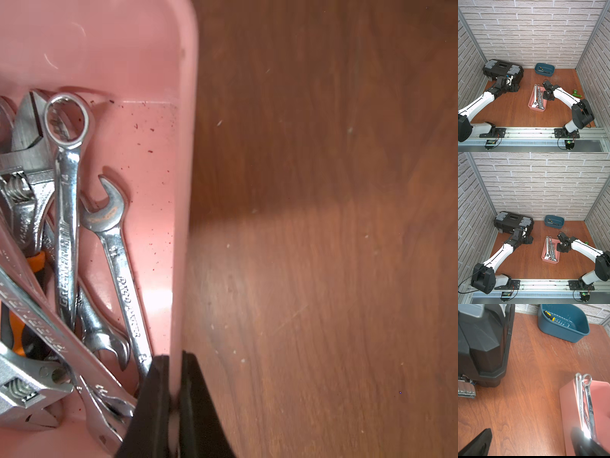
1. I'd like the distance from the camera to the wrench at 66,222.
About 128 millimeters.
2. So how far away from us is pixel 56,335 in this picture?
Pixel 56,335 sits about 121 millimeters away.
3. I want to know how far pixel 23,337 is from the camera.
About 126 millimeters from the camera.
